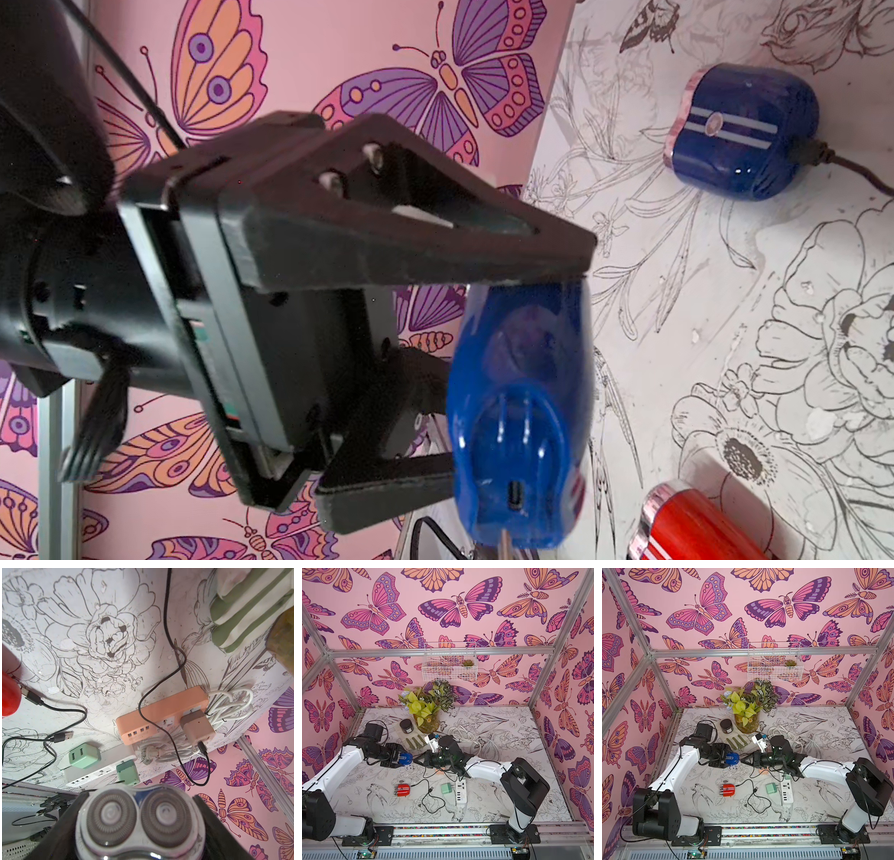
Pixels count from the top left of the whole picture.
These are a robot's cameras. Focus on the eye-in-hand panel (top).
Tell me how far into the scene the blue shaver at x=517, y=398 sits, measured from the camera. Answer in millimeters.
~99 millimeters
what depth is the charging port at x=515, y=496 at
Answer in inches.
~4.0 inches
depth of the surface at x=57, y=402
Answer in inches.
~21.5 inches
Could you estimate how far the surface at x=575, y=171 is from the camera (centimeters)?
~42.3 centimeters
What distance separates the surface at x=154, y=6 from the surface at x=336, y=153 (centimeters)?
~45.5 centimeters
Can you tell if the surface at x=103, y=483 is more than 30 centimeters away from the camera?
yes
